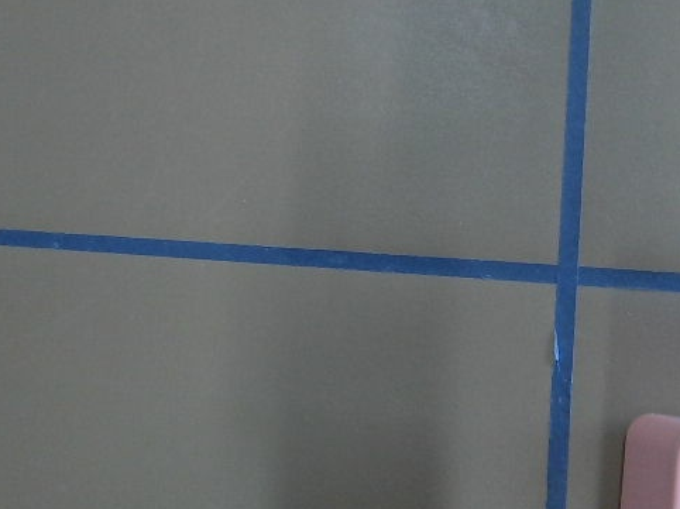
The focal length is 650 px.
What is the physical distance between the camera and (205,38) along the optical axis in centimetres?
38.7

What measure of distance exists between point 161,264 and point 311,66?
143mm

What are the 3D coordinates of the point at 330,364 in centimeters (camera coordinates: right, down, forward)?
(-0.5, 6.0, 35.6)

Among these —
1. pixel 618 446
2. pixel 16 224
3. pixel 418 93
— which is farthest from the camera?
pixel 16 224

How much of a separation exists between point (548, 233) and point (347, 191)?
0.11m

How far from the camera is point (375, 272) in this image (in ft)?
1.17

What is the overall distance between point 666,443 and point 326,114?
0.774 feet

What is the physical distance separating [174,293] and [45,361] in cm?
8.7

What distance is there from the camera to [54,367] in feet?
1.25

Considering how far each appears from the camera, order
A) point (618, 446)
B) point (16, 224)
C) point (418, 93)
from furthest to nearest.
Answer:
point (16, 224), point (418, 93), point (618, 446)

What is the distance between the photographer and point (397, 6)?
0.37 m

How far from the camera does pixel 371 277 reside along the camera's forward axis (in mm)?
357

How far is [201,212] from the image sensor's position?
1.236 ft

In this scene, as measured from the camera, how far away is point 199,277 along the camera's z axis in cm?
37.2

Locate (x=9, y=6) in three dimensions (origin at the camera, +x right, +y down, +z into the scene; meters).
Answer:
(-0.208, -0.156, 0.411)

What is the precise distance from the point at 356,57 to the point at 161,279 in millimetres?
169

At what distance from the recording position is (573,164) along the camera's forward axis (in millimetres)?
346

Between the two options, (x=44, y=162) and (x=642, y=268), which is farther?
(x=44, y=162)

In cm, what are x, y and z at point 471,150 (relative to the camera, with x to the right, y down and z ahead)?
(7.2, -5.7, 35.5)

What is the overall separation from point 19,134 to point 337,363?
0.24 metres

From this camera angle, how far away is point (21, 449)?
14.90 inches

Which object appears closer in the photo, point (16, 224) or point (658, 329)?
point (658, 329)
